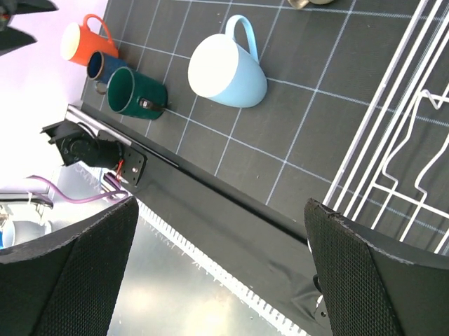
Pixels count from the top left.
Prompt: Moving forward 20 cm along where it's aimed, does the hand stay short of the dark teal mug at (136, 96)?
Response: yes

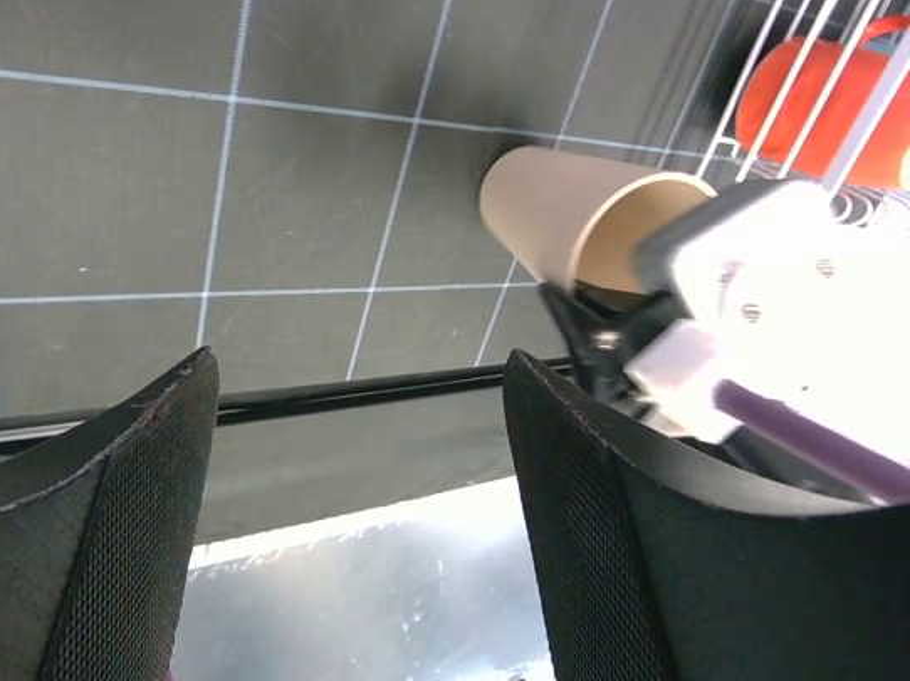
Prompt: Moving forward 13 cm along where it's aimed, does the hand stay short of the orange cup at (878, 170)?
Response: yes

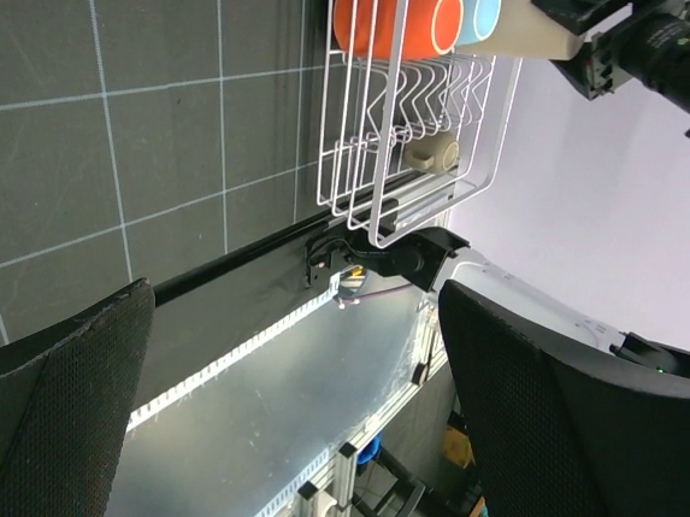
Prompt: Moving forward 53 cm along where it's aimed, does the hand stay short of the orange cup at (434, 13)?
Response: no

